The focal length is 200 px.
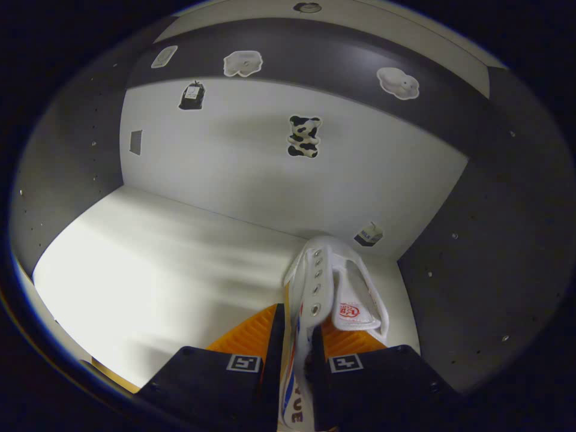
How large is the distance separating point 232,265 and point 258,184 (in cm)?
11.2

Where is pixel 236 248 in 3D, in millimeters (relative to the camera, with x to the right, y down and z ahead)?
(-62, 44, 222)

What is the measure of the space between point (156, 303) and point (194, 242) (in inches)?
3.85

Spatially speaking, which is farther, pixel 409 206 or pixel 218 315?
pixel 409 206

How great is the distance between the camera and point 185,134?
20.0 centimetres

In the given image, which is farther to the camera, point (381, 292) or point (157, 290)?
point (381, 292)

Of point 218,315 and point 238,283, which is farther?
point 238,283

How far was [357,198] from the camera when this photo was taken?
219mm

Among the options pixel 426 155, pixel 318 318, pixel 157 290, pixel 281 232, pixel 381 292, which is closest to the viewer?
pixel 318 318

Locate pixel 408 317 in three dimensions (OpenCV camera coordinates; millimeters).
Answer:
(146, 140, 172)

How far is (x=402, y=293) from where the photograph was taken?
8.15 inches

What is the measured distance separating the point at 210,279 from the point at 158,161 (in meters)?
0.203

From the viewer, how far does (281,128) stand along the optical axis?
187 millimetres

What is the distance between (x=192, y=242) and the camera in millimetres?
211

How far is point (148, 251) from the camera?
0.178m

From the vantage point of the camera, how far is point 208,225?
244 mm

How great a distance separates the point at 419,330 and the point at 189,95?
421mm

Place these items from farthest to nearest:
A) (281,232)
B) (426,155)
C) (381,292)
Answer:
(281,232), (381,292), (426,155)

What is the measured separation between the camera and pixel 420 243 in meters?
0.223

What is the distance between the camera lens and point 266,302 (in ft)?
0.557

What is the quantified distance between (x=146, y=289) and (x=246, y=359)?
144mm

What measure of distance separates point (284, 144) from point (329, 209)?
0.105 meters

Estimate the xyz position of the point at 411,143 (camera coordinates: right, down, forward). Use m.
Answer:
(0.134, -0.093, 0.168)
